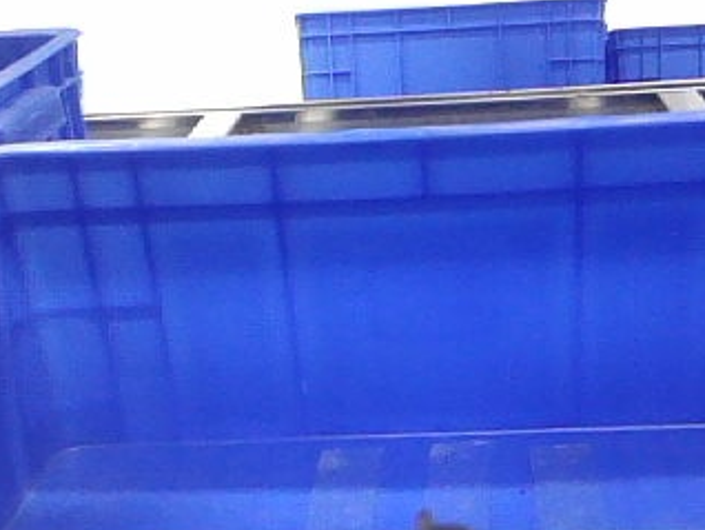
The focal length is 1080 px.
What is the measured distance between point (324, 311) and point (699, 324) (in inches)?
6.94

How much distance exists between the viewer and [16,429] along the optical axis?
52.0 cm

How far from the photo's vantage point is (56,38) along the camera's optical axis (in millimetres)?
783

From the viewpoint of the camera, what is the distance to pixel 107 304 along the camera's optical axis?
52.7cm

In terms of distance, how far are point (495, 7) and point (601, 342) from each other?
971 mm

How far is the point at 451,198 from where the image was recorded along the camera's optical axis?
49.1cm

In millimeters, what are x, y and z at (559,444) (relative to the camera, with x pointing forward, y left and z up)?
(515, -100, -87)

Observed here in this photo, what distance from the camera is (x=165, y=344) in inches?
20.93

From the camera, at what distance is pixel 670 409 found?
1.694 ft

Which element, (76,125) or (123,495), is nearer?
(123,495)

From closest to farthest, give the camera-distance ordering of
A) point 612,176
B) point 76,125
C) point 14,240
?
point 612,176
point 14,240
point 76,125

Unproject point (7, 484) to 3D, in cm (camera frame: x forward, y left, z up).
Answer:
(50.7, 15.8, -10.1)

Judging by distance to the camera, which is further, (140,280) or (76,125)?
(76,125)

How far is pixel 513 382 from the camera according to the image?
0.520 metres

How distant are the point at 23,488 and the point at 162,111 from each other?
2.440ft

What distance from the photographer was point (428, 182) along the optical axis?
489mm

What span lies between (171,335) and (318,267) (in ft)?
0.266

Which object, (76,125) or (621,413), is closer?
(621,413)

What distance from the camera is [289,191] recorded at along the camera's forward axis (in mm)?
498

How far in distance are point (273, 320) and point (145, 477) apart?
0.098m

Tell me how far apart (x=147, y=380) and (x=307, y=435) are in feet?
0.273

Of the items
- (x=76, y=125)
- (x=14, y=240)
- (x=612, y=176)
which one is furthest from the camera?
(x=76, y=125)

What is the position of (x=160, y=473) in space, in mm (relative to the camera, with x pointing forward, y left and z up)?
(528, 93, -101)
